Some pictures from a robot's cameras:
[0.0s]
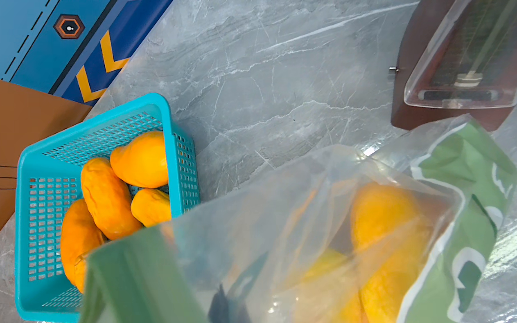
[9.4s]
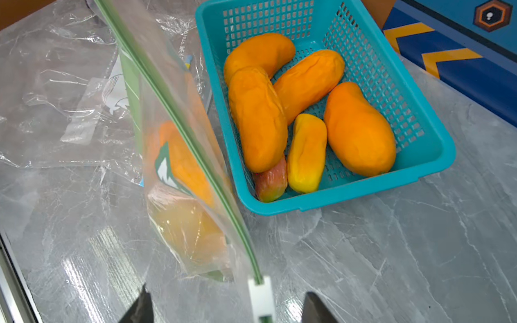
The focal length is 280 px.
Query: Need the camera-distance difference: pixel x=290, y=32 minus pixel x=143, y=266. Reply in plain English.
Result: The gap is 15.1 cm.
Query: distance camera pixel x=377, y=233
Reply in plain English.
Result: It's roughly 41.2 cm from the lens.
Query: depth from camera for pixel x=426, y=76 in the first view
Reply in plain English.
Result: The camera is 24.1 cm from pixel x=426, y=76 in the first view.
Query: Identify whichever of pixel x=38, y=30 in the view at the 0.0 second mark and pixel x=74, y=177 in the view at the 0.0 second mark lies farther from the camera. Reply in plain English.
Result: Looks like pixel x=74, y=177 in the view at the 0.0 second mark.
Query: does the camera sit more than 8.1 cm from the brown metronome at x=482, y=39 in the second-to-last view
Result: yes
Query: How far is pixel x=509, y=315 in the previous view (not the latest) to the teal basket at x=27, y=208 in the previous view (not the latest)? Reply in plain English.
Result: Around 65.7 cm.
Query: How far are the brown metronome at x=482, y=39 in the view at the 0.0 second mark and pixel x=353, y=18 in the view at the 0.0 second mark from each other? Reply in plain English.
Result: The distance is about 20.1 cm.
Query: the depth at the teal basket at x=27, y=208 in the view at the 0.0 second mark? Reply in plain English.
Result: Around 44.3 cm.
